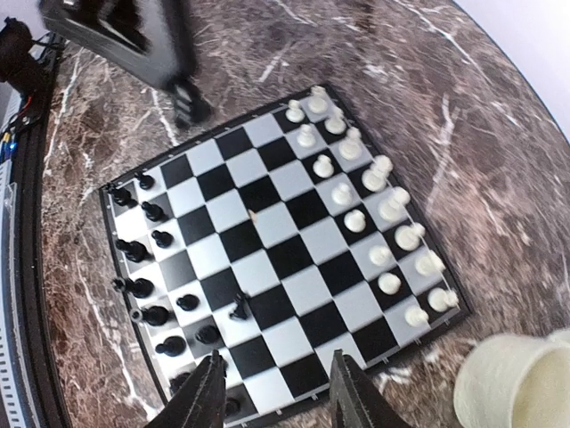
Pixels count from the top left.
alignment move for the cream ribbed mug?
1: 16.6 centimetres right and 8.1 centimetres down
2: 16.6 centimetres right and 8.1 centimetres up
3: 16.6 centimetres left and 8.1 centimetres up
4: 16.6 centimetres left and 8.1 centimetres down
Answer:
1
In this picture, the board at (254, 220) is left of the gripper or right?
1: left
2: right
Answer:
1
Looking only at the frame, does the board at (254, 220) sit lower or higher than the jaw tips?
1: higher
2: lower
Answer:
1
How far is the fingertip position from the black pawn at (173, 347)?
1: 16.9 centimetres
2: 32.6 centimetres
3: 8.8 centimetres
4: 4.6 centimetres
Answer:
1
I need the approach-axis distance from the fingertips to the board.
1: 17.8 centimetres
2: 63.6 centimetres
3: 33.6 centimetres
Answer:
1
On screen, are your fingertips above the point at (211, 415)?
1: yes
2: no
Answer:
1
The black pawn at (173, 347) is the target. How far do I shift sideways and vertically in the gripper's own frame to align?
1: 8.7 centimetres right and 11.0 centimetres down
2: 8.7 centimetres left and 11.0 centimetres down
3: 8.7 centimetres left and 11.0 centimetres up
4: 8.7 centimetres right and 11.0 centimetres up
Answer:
2
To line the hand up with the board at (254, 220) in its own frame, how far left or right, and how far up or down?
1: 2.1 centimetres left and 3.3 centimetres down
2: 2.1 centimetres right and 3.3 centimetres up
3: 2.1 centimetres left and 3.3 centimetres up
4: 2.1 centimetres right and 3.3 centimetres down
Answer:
1
